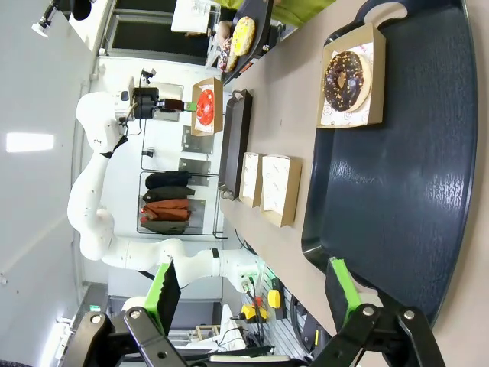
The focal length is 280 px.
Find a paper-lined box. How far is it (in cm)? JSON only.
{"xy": [280, 170], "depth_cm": 62.1}
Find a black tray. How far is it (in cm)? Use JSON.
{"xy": [391, 186], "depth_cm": 31.1}
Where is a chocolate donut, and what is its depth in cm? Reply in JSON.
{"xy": [348, 74], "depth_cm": 34.7}
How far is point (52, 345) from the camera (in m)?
2.51
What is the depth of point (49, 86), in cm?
238.3
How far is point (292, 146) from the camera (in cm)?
59.9
